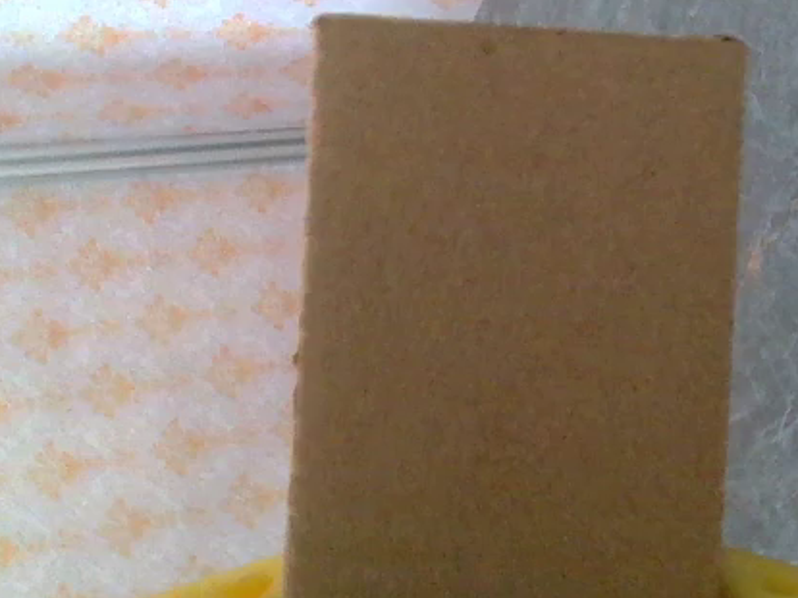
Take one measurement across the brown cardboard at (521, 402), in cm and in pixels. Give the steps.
True span ≈ 4.1 cm
Edges: (300, 390), (725, 413)
Span in the image = √((725 - 300)² + (413 - 390)²) = 426 px
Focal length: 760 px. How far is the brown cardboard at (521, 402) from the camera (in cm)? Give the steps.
Depth = focal length × true span / span in the image = 760 × 4.1 / 426 = 7.3 cm
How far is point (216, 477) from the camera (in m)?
0.814
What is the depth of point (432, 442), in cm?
7.1
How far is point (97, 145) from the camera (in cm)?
83.2
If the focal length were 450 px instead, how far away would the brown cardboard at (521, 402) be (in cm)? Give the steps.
Depth = focal length × true span / span in the image = 450 × 4.1 / 426 = 4.3 cm
